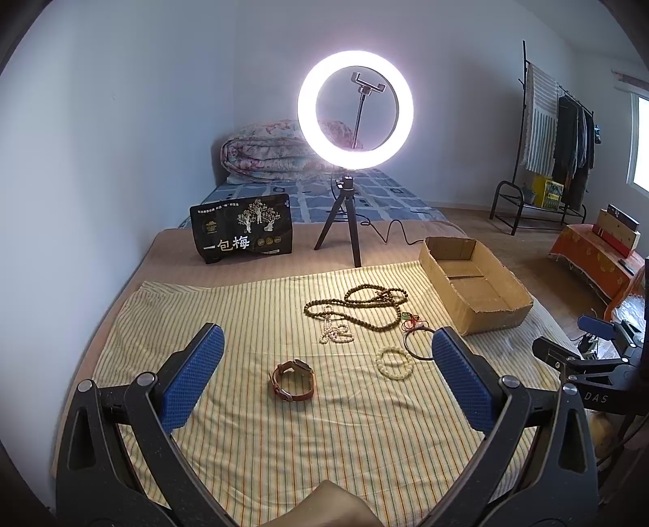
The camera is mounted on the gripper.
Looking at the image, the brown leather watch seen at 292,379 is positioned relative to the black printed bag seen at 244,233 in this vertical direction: down.
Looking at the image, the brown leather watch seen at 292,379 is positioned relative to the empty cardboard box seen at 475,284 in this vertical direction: down.
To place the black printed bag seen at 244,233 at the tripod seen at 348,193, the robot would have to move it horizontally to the right in the image.
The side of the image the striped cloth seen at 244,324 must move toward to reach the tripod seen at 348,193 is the right.
